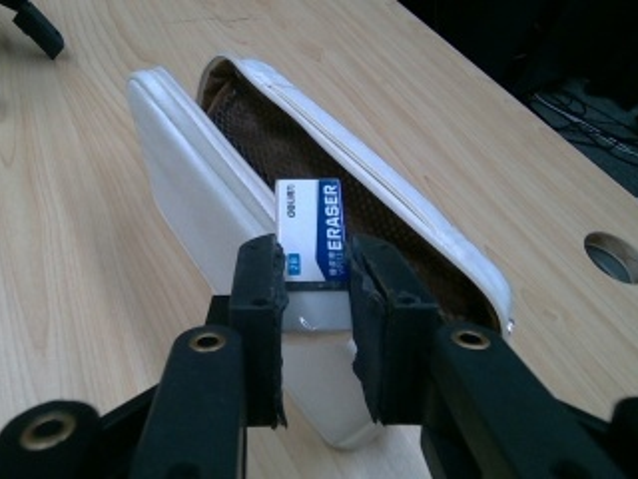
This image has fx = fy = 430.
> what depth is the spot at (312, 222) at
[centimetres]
Around 11.1 centimetres.
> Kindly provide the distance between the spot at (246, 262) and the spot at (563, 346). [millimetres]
I'd say 273 millimetres.
